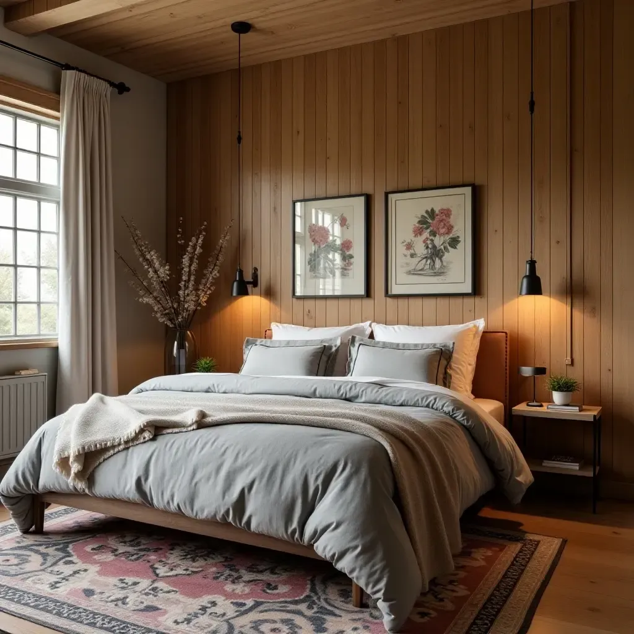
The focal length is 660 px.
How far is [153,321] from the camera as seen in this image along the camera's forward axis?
537cm

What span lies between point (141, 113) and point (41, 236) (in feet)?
4.47

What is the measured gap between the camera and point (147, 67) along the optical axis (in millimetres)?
5152

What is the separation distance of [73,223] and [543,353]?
3207 millimetres

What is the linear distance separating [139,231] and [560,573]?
3850 millimetres

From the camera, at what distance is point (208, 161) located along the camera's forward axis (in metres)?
5.27

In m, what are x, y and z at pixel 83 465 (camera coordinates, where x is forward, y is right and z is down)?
(2.91, -1.03, 0.65)

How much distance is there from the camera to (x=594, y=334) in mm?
3930

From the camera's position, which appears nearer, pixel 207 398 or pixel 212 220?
pixel 207 398

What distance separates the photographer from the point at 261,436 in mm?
2600

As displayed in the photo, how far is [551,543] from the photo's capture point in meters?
3.10

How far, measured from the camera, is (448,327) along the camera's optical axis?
4102 millimetres

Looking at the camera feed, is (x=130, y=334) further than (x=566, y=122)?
Yes

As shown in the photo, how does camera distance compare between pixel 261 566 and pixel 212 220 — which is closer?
pixel 261 566

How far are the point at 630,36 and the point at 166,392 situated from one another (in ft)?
11.0

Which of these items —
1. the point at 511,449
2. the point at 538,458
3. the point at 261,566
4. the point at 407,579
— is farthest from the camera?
the point at 538,458

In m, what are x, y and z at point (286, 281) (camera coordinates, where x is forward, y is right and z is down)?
(4.94, -0.23, -0.27)

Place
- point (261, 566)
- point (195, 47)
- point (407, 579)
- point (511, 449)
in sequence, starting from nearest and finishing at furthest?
point (407, 579)
point (261, 566)
point (511, 449)
point (195, 47)

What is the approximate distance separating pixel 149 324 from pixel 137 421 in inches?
100

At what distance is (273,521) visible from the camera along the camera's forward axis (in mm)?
2414

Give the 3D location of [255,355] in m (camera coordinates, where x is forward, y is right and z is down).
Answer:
(4.27, -0.40, 0.25)

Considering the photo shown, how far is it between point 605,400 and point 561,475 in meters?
0.53

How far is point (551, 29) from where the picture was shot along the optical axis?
403 cm
